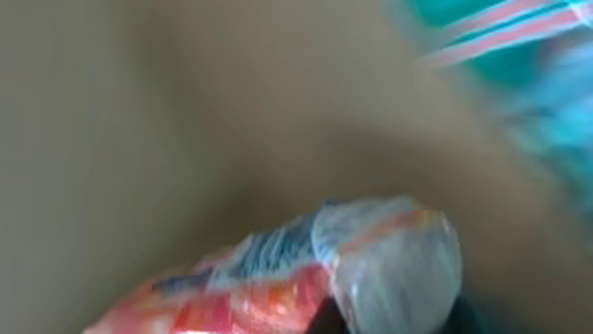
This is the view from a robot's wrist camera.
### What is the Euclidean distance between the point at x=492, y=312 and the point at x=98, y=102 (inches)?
16.1 in.

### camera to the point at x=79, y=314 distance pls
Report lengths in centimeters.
90.7 cm.

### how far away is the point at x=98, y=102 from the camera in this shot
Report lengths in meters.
0.656 m.

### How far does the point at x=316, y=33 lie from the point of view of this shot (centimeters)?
40.3 cm.

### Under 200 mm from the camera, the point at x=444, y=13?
Nope.

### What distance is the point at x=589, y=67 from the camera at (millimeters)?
202 mm.

